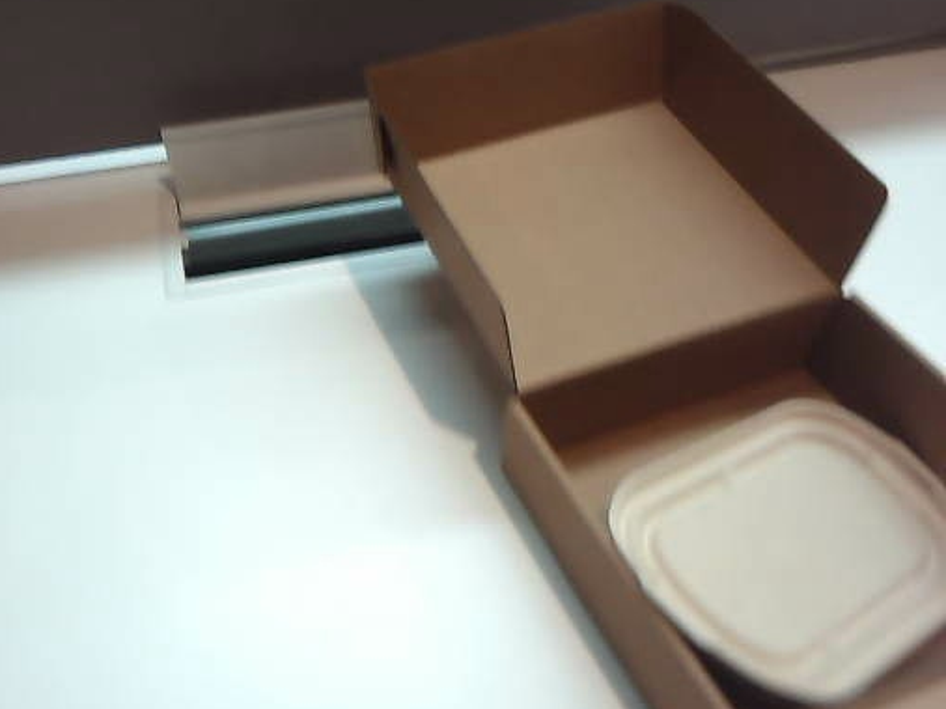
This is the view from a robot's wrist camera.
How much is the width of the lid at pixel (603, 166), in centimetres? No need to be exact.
Something like 22 cm.
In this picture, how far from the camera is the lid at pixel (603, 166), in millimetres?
The camera is 544 mm from the lid at pixel (603, 166).
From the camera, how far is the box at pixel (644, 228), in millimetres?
Approximately 512 mm.
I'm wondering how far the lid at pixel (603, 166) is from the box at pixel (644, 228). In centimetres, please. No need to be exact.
Around 6 cm.
